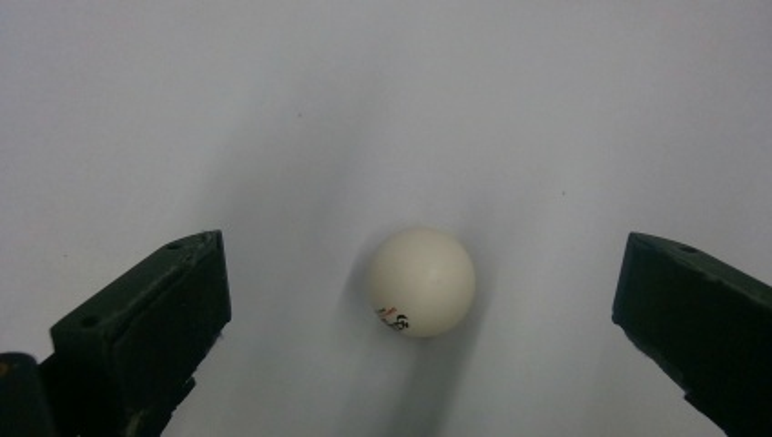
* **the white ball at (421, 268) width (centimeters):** 3.8
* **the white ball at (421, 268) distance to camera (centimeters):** 13.4
